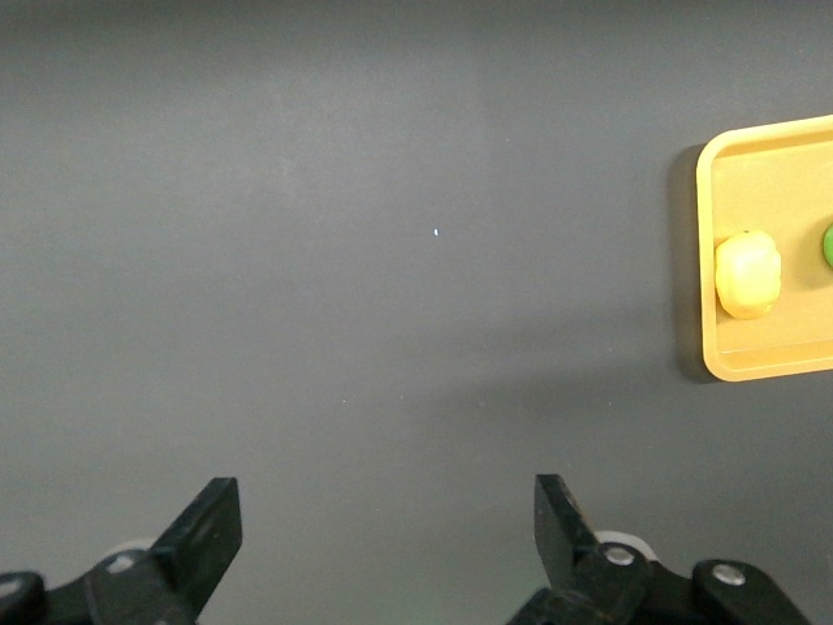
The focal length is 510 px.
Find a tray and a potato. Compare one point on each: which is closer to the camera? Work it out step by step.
Tray: at (729, 358), depth ~ 55.3 cm
Potato: at (746, 274), depth ~ 49.7 cm
Depths: 49.7 < 55.3
Answer: potato
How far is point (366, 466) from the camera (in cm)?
60.2
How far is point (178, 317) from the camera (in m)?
0.570
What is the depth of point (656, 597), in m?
0.099
